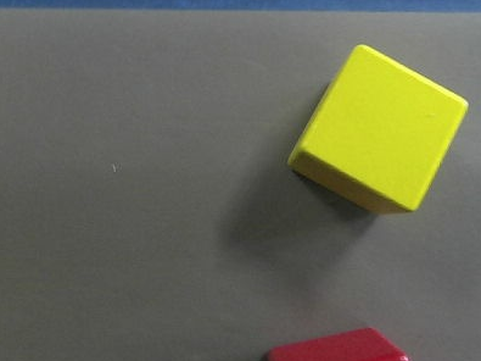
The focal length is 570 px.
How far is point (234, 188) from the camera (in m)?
0.26
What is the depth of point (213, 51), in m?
0.27
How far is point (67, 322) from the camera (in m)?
0.25
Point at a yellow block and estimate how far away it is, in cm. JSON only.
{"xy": [380, 129], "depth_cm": 21.3}
